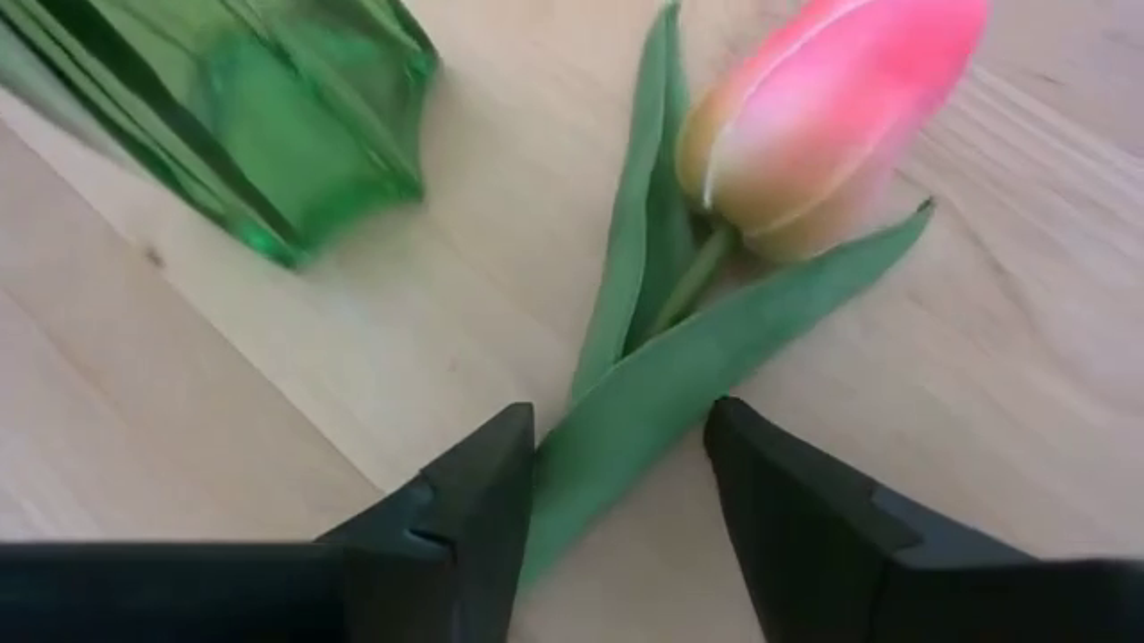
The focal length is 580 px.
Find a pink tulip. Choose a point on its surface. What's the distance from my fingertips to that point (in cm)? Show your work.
Where the fingertips would meet: at (631, 424), depth ≈ 10.9 cm
Pink tulip: at (832, 108), depth ≈ 8.7 cm
Ahead = object depth - fingertip depth = 8.7 - 10.9 = -2.2 cm
Right of the fingertips ≈ 2.8 cm
Down from the fingertips ≈ -5.1 cm
Straight-line distance = √(ahead² + right² + down²) = √((-2.2)² + 2.8² + (-5.1)²) = 6.2 cm
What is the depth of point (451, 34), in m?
0.116
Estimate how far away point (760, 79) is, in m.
0.088
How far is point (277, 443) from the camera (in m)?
0.110
